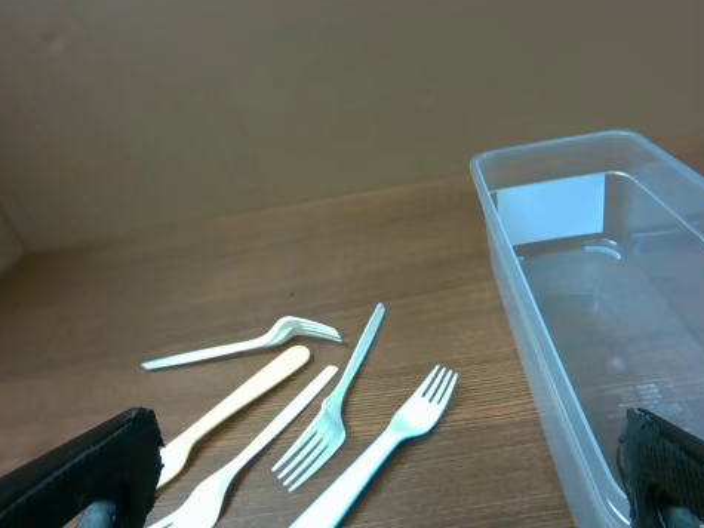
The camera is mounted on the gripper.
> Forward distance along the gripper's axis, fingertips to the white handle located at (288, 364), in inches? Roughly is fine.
Roughly 9 in.
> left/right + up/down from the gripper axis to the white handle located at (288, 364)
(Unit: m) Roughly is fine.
Left by 0.08 m and down by 0.16 m.
